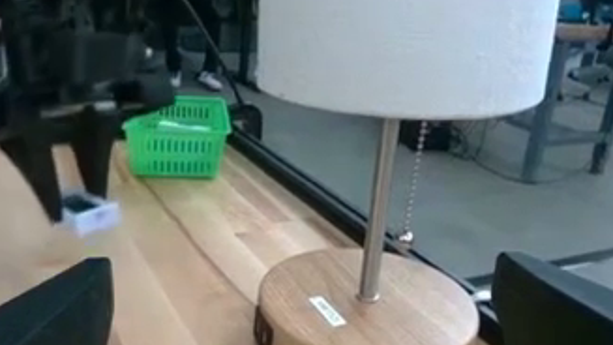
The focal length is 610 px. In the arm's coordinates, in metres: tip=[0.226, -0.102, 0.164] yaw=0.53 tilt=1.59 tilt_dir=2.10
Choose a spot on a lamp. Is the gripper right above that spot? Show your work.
Lamp: pixel (377, 75)
Where the gripper would land: below the picture
Gap right in the picture ≈ 0.041 m
Gap up in the picture ≈ 0.175 m
Picture right, in the arm's axes = (cos(yaw), sin(yaw)) = (cos(0.53), sin(0.53)) = (0.863, 0.506)
Picture up, in the arm's axes = (-sin(yaw), cos(yaw)) = (-0.506, 0.863)
Move = gap right × picture right + gap up × picture up = 0.041 × (0.863, 0.506) + 0.175 × (-0.506, 0.863) = (-0.053, 0.172) m
Target = tip + move = (0.226, -0.102) + (-0.053, 0.172) = (0.173, 0.070) m
Length of the move = √((-0.053)² + 0.172²) = 0.180 m
Lined up (within 0.02 m)? 0.180 ≥ 0.02, so no
